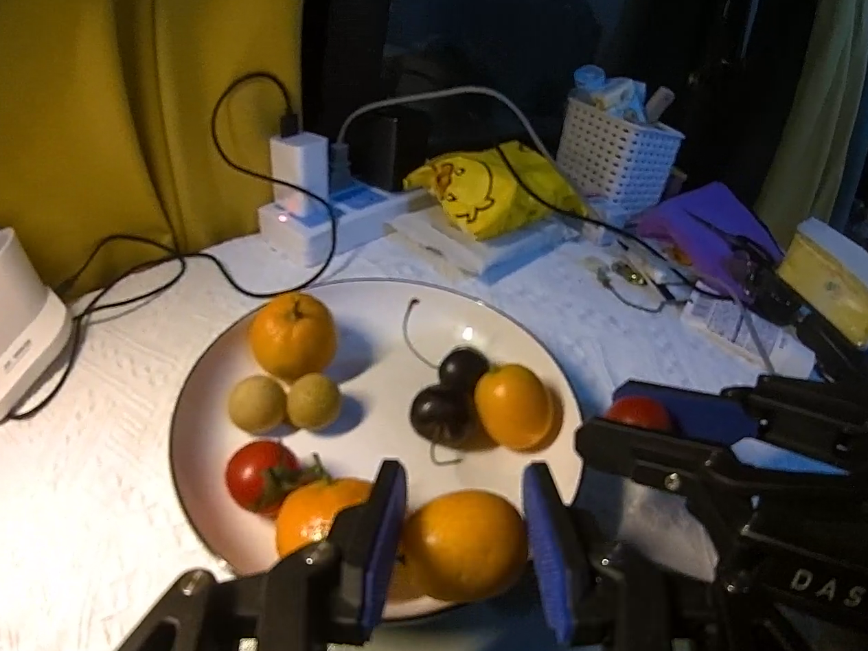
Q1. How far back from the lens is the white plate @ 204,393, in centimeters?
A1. about 16.2 centimeters

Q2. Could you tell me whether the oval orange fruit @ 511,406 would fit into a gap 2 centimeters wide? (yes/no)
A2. no

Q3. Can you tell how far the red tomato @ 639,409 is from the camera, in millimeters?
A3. about 139 millimeters

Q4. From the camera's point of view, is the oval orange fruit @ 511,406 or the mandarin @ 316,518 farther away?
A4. the oval orange fruit

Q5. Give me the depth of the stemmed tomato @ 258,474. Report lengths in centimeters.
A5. about 13.1 centimeters

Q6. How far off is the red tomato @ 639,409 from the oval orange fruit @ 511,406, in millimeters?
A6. about 52 millimeters

